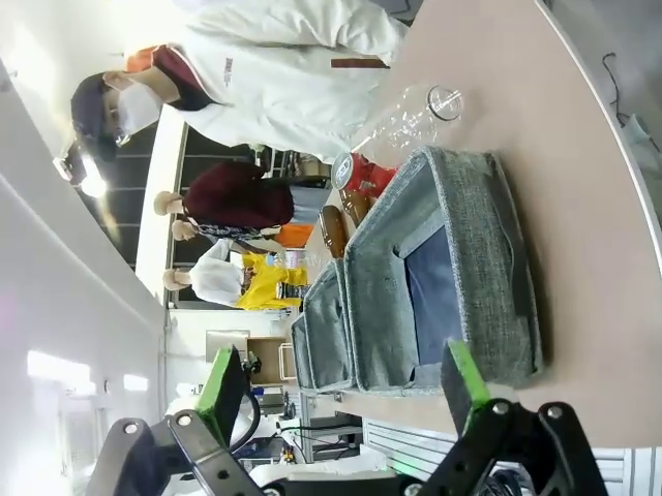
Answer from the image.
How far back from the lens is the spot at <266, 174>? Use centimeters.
235.0 centimeters
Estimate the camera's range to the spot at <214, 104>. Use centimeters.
83.0 centimeters
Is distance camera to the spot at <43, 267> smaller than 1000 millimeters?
Nope
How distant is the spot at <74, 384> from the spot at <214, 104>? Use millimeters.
2836 millimeters
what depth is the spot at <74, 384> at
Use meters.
2.455 meters
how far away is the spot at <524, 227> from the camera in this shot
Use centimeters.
31.5 centimeters
